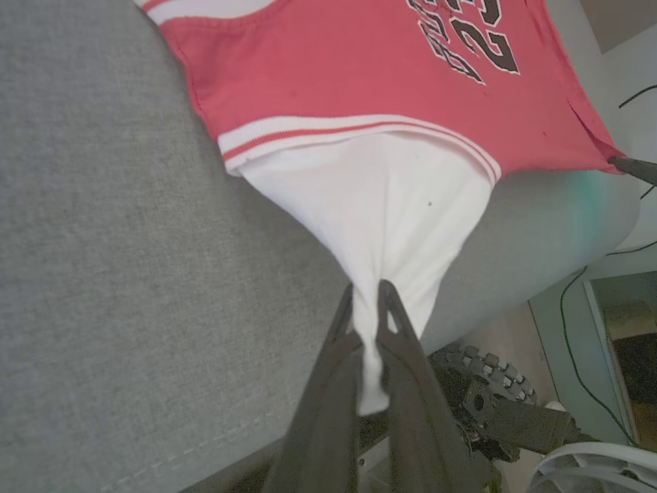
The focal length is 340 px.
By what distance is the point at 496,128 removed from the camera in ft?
0.747

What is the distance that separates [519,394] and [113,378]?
1.903 ft

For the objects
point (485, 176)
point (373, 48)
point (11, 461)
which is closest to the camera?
point (11, 461)

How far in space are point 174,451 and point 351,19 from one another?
234mm

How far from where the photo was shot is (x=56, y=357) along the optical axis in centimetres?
12.7

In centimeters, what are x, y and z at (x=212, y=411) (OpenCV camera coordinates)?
(-5.2, 7.4, 15.3)

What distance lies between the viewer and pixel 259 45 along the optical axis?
165 mm

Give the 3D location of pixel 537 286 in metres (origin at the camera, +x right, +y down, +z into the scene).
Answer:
(0.213, 0.041, 0.316)

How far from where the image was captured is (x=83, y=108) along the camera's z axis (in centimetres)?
13.9

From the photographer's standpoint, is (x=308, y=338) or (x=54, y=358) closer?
(x=54, y=358)

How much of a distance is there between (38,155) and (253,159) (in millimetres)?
75

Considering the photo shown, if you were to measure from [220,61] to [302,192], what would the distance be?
0.263ft

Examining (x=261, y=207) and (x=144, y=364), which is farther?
(x=261, y=207)

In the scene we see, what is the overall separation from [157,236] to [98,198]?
0.024 m

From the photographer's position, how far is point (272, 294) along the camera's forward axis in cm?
16.8

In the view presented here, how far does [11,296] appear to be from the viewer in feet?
0.400

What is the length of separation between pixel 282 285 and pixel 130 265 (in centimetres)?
6.5

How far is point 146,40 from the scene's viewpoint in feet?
0.503

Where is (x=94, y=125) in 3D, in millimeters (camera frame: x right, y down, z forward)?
(-90, -47, 140)

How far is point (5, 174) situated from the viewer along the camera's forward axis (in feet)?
0.411

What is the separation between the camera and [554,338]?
0.883 m

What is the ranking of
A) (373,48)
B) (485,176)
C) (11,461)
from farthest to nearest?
1. (373,48)
2. (485,176)
3. (11,461)

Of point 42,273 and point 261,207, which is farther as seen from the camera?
point 261,207
